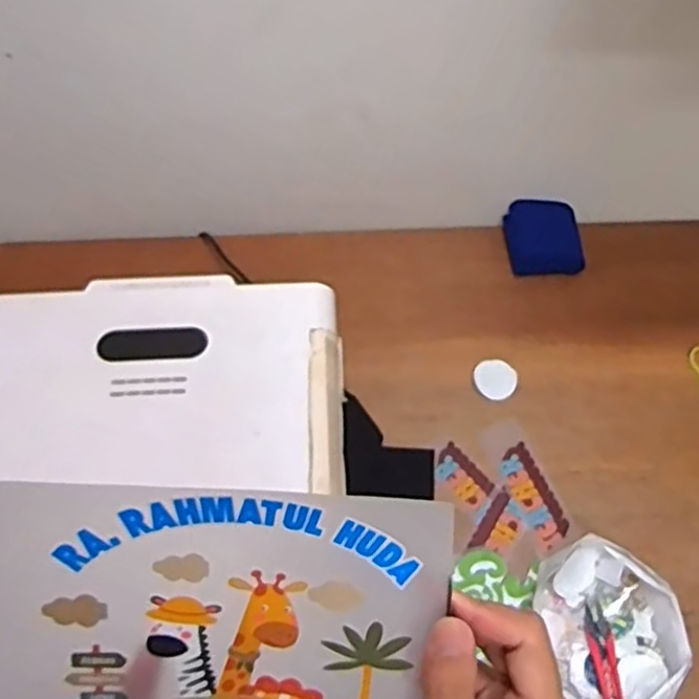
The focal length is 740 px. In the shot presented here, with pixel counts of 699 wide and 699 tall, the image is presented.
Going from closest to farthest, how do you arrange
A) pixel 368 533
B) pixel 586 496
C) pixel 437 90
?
pixel 368 533, pixel 586 496, pixel 437 90

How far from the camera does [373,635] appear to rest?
293mm

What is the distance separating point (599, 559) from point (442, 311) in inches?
16.96

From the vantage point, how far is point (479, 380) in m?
1.018

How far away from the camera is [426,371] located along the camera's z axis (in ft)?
3.410

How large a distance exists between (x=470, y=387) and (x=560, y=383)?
0.412ft

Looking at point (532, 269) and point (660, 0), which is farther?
point (532, 269)

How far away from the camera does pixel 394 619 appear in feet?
0.954

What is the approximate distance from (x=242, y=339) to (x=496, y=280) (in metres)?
0.467

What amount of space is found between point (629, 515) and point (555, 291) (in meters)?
0.366

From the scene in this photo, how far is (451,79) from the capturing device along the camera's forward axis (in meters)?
1.057

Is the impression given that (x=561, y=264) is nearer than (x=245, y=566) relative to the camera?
No

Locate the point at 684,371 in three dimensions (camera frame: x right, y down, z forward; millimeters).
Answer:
(475, 32, 1025)

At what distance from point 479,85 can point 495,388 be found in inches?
16.76

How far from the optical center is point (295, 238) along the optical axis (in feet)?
3.890

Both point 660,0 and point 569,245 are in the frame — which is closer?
point 660,0

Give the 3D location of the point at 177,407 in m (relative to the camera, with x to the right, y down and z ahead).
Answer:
(-0.185, 0.064, 0.804)

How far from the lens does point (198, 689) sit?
0.303 m

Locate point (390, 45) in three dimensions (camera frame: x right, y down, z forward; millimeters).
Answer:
(57, -408, 1034)

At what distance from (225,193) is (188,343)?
37.6 cm

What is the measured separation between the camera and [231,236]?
3.890ft

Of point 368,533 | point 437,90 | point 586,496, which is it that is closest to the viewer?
point 368,533

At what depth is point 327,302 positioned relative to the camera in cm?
89.9
